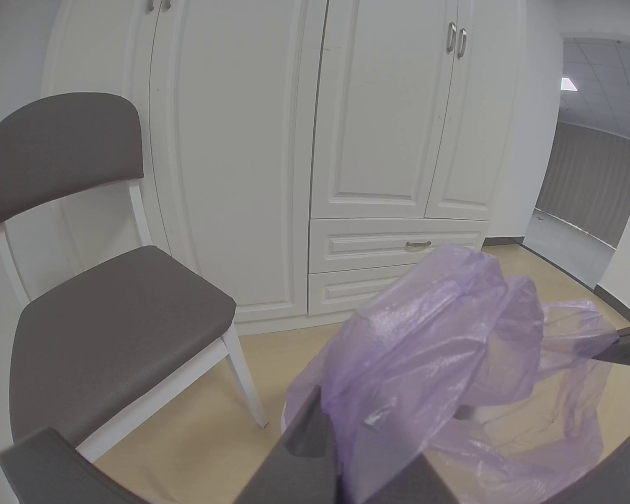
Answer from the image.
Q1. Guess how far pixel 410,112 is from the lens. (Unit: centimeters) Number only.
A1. 51

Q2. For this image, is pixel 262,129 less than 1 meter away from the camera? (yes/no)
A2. yes

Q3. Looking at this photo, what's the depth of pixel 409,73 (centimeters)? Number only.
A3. 46

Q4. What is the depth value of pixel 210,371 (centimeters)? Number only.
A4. 63

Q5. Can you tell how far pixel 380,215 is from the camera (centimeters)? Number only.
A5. 65

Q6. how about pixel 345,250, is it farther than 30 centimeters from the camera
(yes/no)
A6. yes

